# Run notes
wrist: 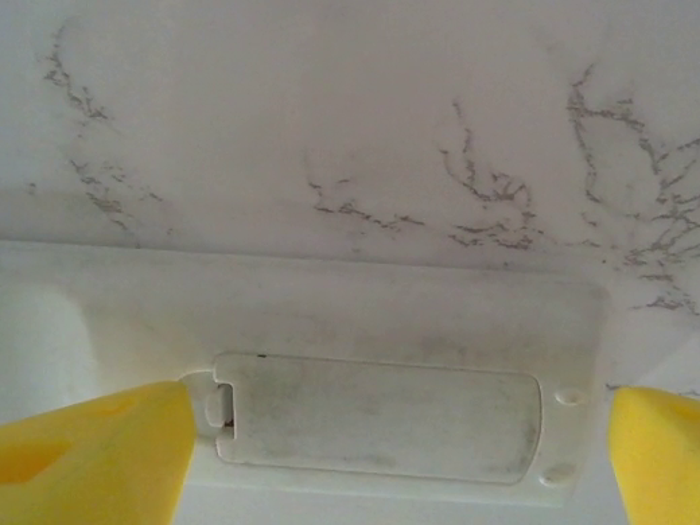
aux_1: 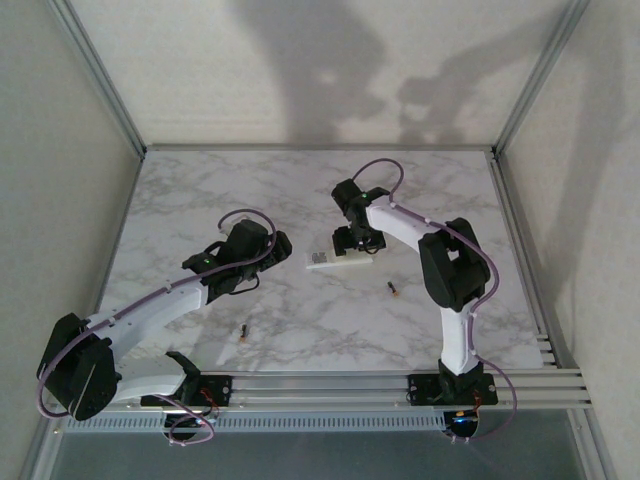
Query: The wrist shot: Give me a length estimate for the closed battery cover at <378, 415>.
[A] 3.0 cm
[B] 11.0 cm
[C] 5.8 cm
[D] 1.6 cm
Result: C
